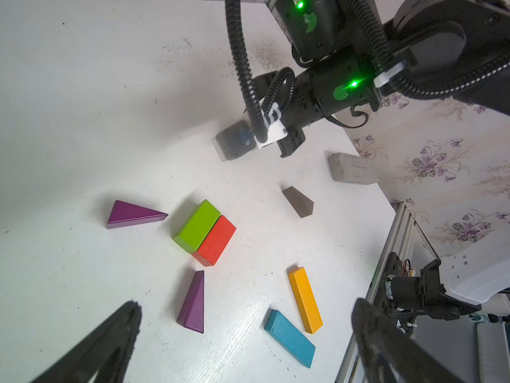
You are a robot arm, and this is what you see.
Looking at the image, does the green block @ (192,234) sit to the right of the end effector? Yes or no?
no
Determine if the end effector, advanced 9 centimeters along its pointing direction, would still be short of the green block @ (192,234). Yes or no?
yes
left or right for the red block @ (213,245)
left
fingertips to the red block @ (213,245), forward component along the gripper's pointing direction only?
15.8 centimeters
